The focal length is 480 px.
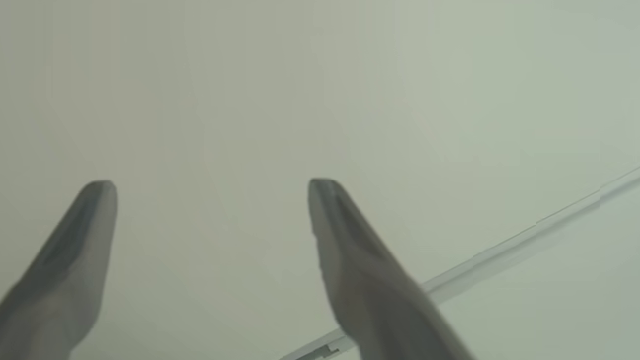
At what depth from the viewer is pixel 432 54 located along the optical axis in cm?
74.3

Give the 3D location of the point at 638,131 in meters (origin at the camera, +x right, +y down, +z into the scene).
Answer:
(0.547, -0.086, 0.944)

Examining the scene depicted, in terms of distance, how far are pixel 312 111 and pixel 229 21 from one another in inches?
7.34

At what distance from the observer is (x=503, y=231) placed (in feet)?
3.199

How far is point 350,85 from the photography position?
72.4 cm

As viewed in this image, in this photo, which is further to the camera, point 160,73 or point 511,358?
point 511,358

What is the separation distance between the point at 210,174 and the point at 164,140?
0.092m

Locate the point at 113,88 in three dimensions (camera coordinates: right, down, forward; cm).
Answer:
(-27.5, -12.3, 60.4)

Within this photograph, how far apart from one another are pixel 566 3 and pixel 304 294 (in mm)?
628

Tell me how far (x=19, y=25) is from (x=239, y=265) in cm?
51.2

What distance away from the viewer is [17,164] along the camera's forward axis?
60.9cm

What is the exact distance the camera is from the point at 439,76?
0.764 meters

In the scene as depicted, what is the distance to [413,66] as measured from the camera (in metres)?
0.743

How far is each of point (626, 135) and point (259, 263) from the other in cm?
67.8

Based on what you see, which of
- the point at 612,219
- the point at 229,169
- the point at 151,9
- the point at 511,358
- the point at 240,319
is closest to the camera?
the point at 151,9

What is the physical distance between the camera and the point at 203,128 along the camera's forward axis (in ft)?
2.231

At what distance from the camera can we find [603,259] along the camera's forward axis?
42.88 inches

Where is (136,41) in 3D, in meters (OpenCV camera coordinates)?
(-0.235, -0.180, 0.587)

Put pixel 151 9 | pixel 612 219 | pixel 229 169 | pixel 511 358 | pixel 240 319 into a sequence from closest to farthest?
pixel 151 9, pixel 229 169, pixel 240 319, pixel 612 219, pixel 511 358

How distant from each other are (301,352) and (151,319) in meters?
0.325

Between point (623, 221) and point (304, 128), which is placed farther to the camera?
point (623, 221)

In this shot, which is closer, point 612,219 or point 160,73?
point 160,73

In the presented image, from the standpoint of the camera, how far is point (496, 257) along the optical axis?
99.9 centimetres
